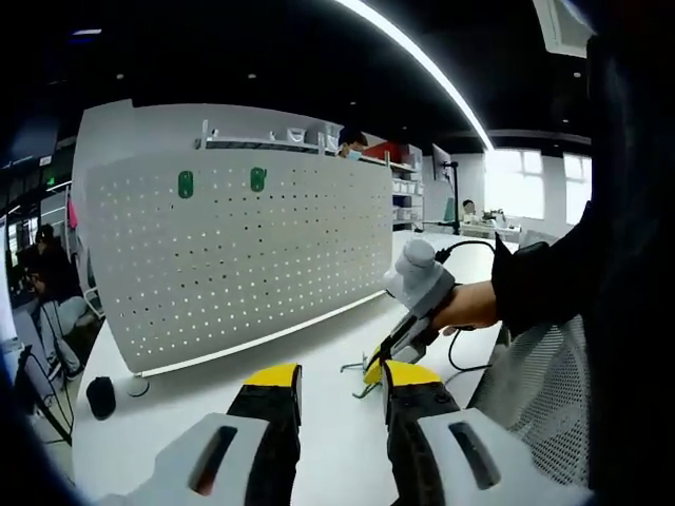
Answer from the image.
How far away from the viewer does the white pegboard at (243, 252) sit (m)?

0.37 m

Work out how far the white table at (316, 443) is from the camera's viewpoint. Give it in m.

0.20 m

Tell me how far into the scene the hooks at (361, 367) sits, measured from the camera. Give it in m.

0.34 m

Which object lies further away from the lens, the point at (372, 220) or the point at (486, 227)?

the point at (486, 227)

From the camera, how far is the point at (252, 142) (m)?

2.12 m

Estimate the distance that separates the white table at (316, 443) and the white pegboard at (243, 252). Give it in m.

0.32 m

Judging from the image, how far is the hooks at (361, 367) from the point at (426, 201) (m)?

5.39 m

Pick the nearer of the point at (401, 367) and the point at (420, 172).

the point at (401, 367)

